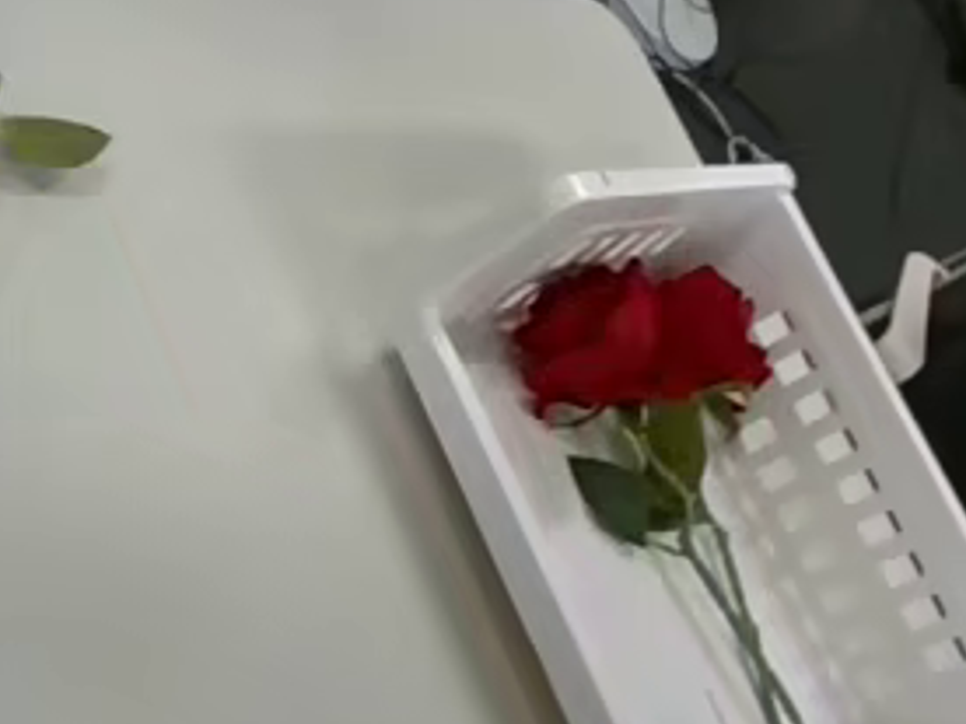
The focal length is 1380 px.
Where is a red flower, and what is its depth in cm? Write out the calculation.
Pixel: (589, 341)
Opposite edges: (515, 349), (751, 319)
Apparent span = sqrt((751 - 515)^2 + (349 - 319)^2) = 238 px
Physical span: about 11.8 cm
Depth = focal length * physical span / apparent span = 1380 * 11.8 / 238 = 68.4 cm
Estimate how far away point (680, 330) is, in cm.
68.1
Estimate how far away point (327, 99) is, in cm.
70.3
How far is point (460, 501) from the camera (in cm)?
62.0
